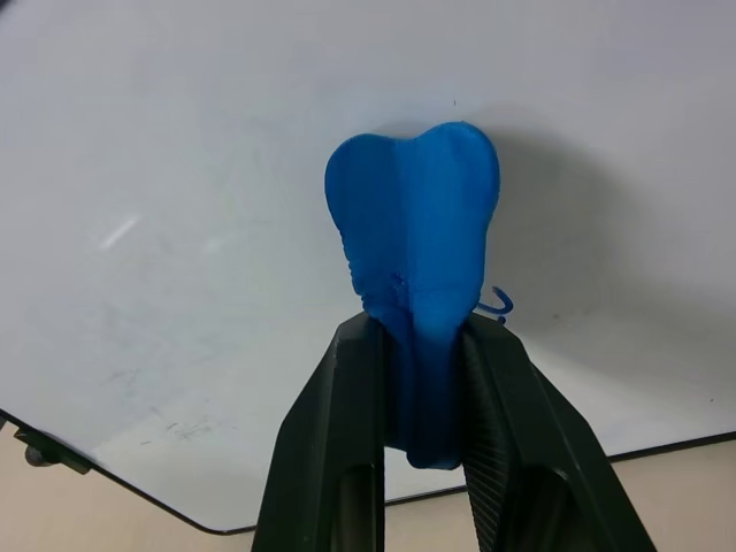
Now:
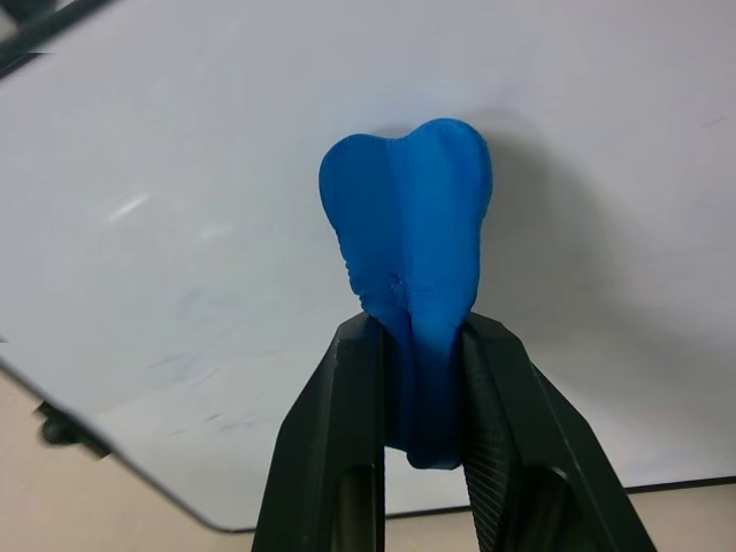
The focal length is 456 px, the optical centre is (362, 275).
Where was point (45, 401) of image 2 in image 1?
[21, 428]
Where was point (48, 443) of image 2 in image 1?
[32, 466]
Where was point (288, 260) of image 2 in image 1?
[182, 276]
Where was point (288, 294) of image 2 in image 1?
[194, 307]
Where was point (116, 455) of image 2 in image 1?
[99, 470]
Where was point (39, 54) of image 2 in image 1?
out of view
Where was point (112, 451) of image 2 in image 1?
[93, 467]
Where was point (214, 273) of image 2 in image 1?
[123, 295]
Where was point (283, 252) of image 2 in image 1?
[175, 269]
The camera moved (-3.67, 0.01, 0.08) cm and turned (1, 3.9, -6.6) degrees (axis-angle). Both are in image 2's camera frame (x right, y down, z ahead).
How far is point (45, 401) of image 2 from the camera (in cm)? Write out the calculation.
Match in image 1: (21, 428)
Lens distortion: small
Corrected for the turn = (21, 428) rotated by (-1, -3.9, 6.6) degrees = (-49, 401)
Shift in x = -49 - 45 = -94 px
Pixels from centre = -49 - 362 = -411 px
Depth = (focal length × move right - pixels from centre × move ahead) / shift = (456 × (-3.67) - (-411) × 0.08) / (-94) = (-1673.52 - (-32.88)) / (-94) = -1640.64 / (-94) = 17.5 cm
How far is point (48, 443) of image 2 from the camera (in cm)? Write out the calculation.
Match in image 1: (32, 466)
Lens distortion: small
Corrected for the turn = (32, 466) rotated by (-1, -3.9, 6.6) degrees = (-42, 443)
Shift in x = -42 - 48 = -90 px
Pixels from centre = -42 - 362 = -404 px
Depth = (focal length × move right - pixels from centre × move ahead) / shift = (456 × (-3.67) - (-404) × 0.08) / (-90) = (-1673.52 - (-32.32)) / (-90) = -1641.2 / (-90) = 18.2 cm
